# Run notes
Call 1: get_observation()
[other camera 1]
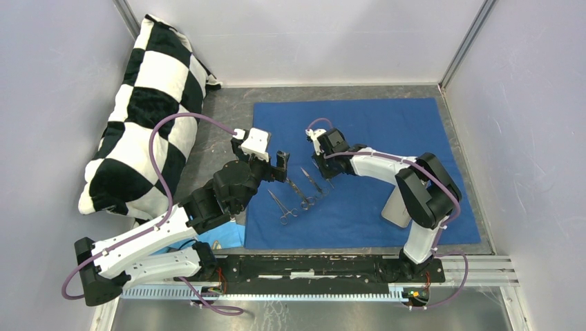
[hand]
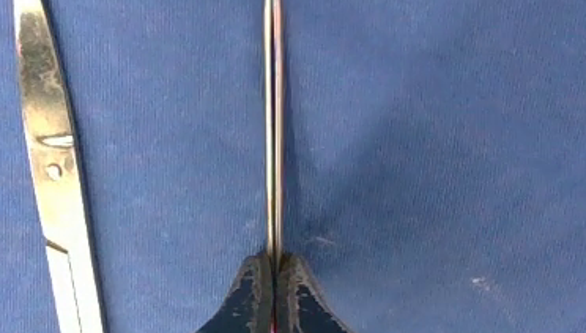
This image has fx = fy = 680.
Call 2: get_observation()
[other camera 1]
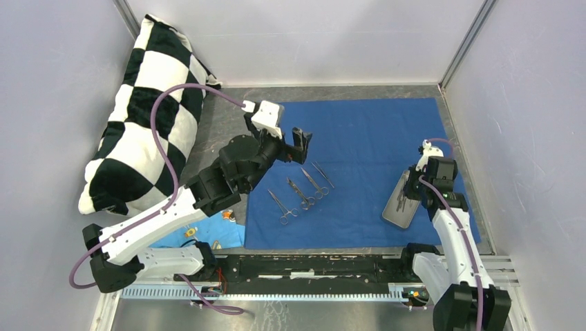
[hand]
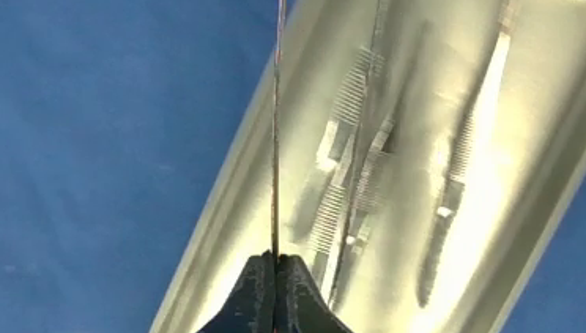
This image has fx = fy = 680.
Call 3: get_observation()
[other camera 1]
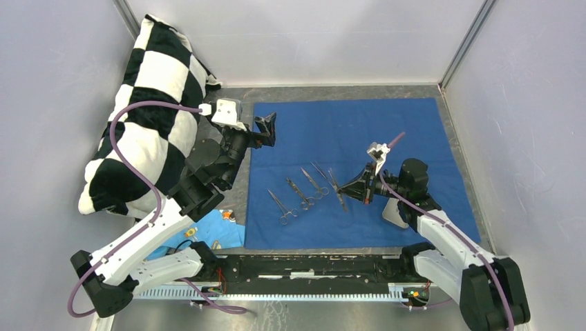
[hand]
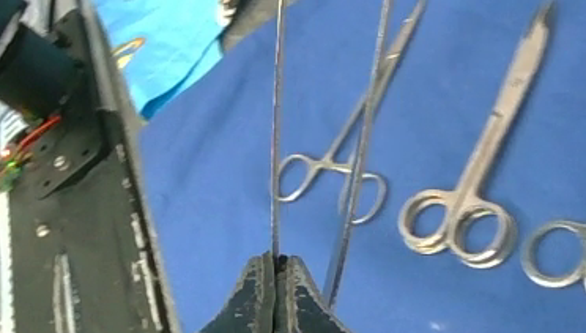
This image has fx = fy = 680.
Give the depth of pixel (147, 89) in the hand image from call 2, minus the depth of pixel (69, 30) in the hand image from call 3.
-38 centimetres.

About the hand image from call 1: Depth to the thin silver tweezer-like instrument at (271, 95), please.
14 centimetres.

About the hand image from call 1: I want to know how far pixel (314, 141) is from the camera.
14 centimetres.

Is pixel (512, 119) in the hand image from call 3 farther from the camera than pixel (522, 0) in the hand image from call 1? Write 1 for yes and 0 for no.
1

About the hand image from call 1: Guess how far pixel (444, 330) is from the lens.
15 centimetres.

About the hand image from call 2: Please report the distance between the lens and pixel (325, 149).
21 centimetres.

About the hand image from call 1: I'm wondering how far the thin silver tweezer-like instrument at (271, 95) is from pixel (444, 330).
7 centimetres.

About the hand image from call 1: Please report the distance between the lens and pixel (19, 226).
15 centimetres.

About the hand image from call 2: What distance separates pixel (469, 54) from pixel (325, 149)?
5 centimetres.

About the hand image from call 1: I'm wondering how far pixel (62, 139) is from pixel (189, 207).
3 centimetres.

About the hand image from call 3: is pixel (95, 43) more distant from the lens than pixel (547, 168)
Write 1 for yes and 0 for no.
1

